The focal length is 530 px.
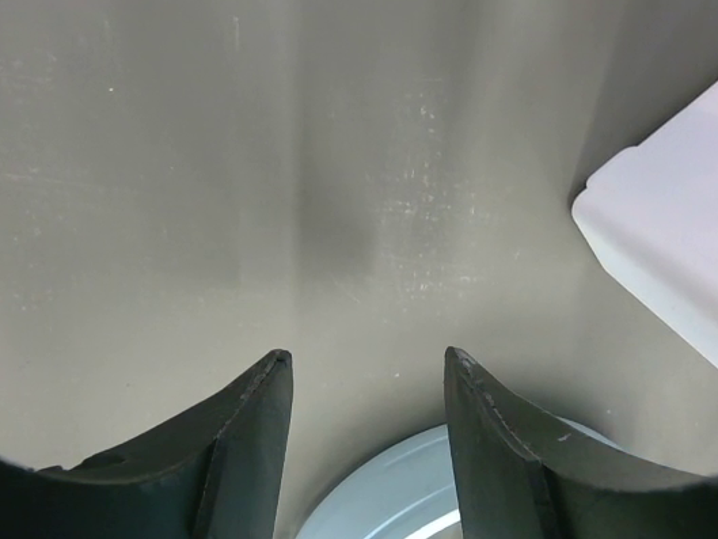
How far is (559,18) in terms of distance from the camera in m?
0.151

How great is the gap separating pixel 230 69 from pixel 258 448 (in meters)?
0.095

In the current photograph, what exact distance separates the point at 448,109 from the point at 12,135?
0.384 feet

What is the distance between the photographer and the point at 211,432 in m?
0.086

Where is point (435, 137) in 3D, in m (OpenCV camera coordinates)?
(0.023, -0.039, 0.160)

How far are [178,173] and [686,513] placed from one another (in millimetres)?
141

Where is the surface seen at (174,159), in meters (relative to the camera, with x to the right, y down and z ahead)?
(-0.051, -0.030, 0.147)

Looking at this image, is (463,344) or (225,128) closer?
(225,128)

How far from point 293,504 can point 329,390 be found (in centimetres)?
6.3

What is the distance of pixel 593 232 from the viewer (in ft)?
0.565

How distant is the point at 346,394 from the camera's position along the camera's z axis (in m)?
0.200

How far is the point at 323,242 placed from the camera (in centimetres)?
16.8

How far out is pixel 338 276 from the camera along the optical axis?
17.5cm

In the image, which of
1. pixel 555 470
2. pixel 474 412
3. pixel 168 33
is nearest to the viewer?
pixel 555 470

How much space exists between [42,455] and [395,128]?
165 millimetres

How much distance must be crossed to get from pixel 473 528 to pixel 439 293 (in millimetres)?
92

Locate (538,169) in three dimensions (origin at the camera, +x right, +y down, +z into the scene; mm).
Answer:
(58, -32, 172)

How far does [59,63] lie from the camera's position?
0.131 metres

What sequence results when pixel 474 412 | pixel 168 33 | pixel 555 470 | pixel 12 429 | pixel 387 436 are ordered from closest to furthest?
pixel 555 470
pixel 474 412
pixel 168 33
pixel 12 429
pixel 387 436

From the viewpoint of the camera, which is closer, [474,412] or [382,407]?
[474,412]

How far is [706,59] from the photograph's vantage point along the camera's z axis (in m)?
0.166

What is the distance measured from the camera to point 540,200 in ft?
0.582
